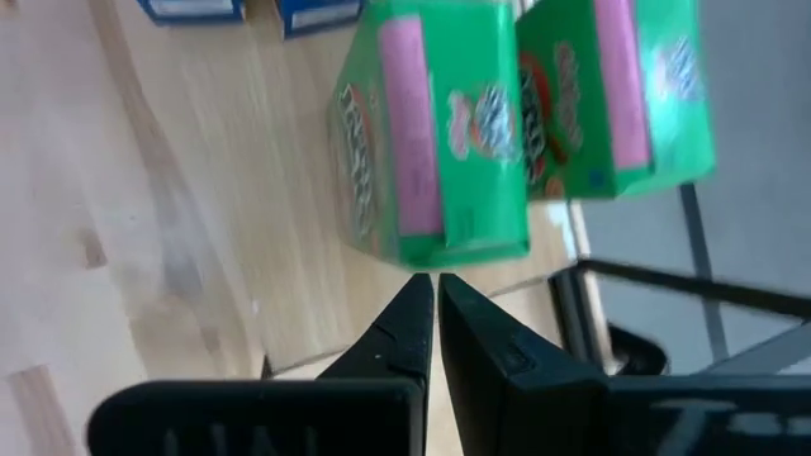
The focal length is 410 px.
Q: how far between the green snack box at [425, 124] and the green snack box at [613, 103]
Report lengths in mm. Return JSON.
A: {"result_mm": 63}
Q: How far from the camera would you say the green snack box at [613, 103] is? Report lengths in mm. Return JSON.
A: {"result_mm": 125}
